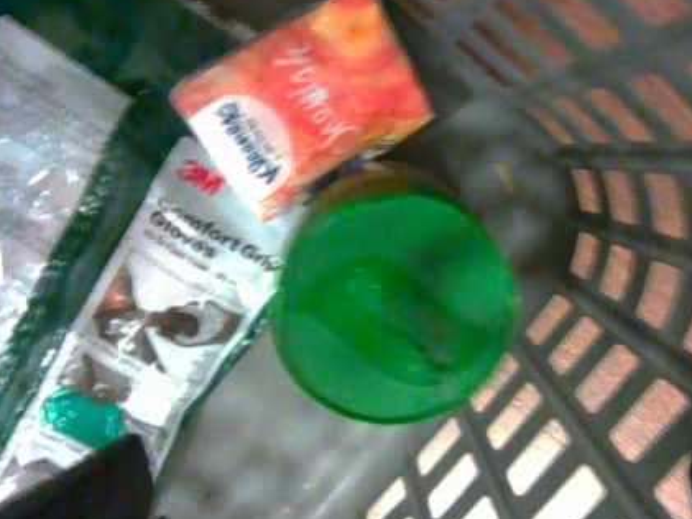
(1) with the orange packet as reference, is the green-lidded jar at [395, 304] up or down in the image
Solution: down
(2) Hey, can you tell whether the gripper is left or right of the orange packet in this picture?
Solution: right
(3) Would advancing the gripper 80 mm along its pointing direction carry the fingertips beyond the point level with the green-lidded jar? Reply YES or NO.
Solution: YES
